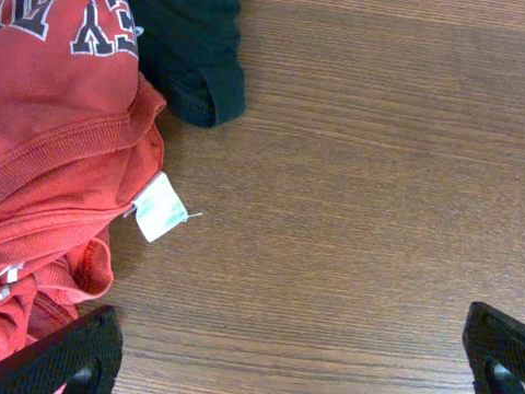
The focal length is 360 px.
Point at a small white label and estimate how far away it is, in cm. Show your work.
Location: (161, 212)
Opposite edges: (145, 188), (169, 229)
Size in the image = √((169 − 145)² + (229 − 188)²) = 48 px
True size ≈ 3.1 cm
Distance = focal length × true size / size in the image = 360 × 3.1 / 48 = 23.2 cm
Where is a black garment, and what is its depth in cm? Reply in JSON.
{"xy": [190, 37], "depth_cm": 23.5}
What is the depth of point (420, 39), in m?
0.264
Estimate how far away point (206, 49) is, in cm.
23.7
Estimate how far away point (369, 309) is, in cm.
23.3
